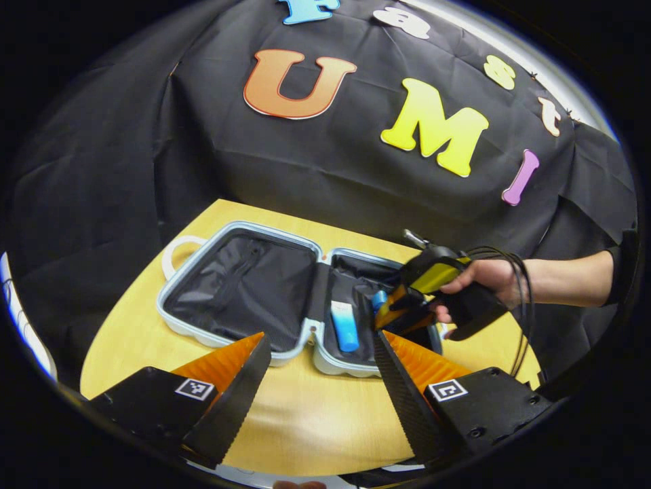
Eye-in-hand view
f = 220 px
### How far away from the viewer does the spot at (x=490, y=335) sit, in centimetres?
About 46.8 centimeters.

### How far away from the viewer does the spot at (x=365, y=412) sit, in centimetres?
About 23.5 centimeters.

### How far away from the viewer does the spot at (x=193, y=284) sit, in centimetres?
About 31.1 centimeters.

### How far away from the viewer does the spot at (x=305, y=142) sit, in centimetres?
About 58.4 centimeters.

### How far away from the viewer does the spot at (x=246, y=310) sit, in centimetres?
About 30.7 centimeters.

